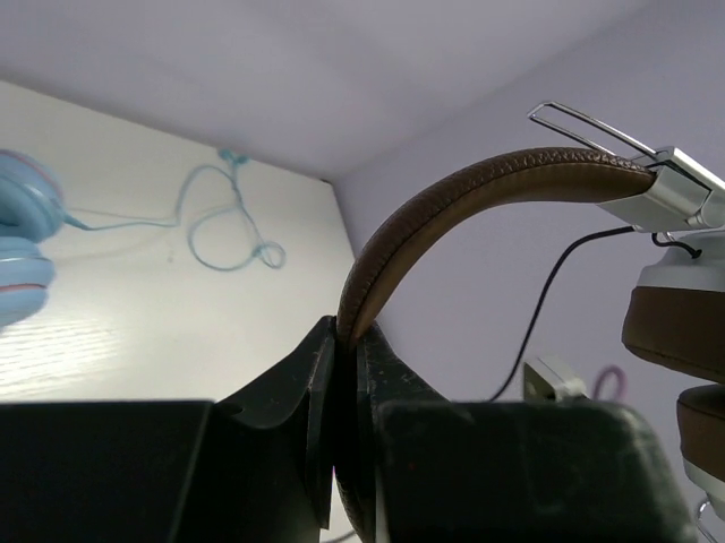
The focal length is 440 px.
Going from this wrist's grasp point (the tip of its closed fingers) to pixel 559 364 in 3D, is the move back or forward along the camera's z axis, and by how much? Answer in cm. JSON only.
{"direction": "forward", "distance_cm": 16.8}

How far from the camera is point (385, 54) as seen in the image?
24.31 inches

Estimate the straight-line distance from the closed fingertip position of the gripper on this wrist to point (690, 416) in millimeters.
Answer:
126

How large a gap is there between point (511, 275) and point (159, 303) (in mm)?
582

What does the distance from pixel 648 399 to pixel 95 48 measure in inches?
34.53

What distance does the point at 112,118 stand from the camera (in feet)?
1.768

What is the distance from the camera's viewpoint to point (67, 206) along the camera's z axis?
17.88 inches

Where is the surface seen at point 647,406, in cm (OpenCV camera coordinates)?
(44.7, 20.5, 69.7)

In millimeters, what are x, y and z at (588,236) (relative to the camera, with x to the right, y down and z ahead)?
(371, -68, 735)

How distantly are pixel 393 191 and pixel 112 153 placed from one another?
52.8 cm

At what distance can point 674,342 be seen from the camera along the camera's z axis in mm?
146

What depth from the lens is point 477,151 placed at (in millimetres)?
827

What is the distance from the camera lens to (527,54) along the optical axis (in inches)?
28.99

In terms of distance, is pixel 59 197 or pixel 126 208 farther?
pixel 126 208

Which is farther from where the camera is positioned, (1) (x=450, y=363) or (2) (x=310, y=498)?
(1) (x=450, y=363)

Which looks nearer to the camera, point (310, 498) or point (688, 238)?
point (310, 498)

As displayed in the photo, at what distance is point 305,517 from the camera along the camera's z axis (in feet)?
0.238

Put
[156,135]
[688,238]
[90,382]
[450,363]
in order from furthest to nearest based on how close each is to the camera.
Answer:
[450,363]
[156,135]
[90,382]
[688,238]

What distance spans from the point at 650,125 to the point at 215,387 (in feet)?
2.453

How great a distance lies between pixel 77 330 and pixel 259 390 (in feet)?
1.393

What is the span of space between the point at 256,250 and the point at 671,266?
59.8cm

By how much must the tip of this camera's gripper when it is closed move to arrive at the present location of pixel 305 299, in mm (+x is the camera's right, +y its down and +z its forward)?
(-96, 20, 595)

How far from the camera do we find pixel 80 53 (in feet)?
1.482

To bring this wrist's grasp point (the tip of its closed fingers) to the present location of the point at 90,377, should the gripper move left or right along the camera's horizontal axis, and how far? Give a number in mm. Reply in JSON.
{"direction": "left", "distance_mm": 256}

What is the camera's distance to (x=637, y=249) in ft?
2.305

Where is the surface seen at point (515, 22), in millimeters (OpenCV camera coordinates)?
(219, -373, 639)

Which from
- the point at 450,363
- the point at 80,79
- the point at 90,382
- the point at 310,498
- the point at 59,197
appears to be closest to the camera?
the point at 310,498
